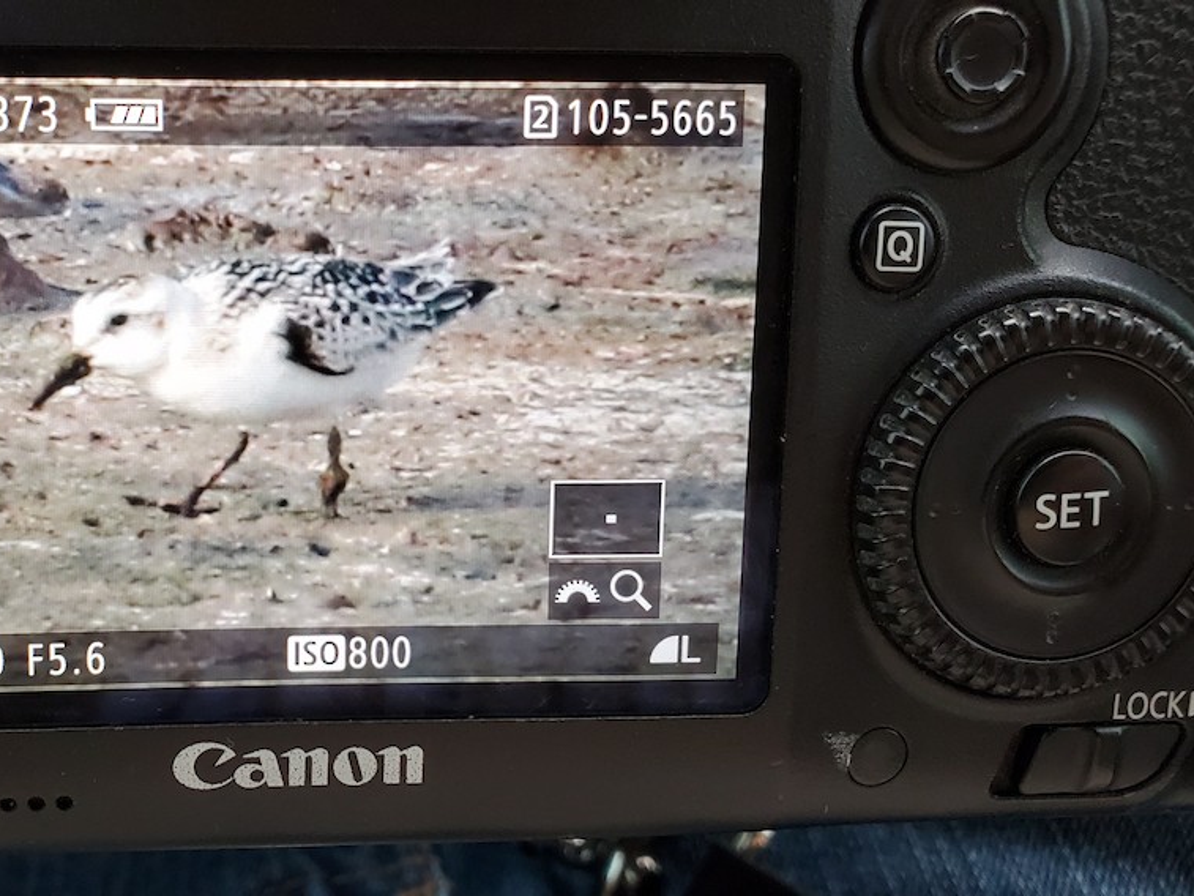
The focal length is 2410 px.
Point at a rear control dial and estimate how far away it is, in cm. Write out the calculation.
Position in the image: (1048, 497)
Edge pixels: (907, 652), (1188, 346)
Apparent span = sqrt((1188 - 907)^2 + (652 - 346)^2) = 415 px
Physical span ≈ 2.9 cm
Depth = focal length * physical span / apparent span = 2410 * 2.9 / 415 = 16.8 cm
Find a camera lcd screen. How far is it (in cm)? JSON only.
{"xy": [297, 398], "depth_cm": 16.7}
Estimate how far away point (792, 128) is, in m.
0.17
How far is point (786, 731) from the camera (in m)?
0.17
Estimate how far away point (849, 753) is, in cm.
17.5
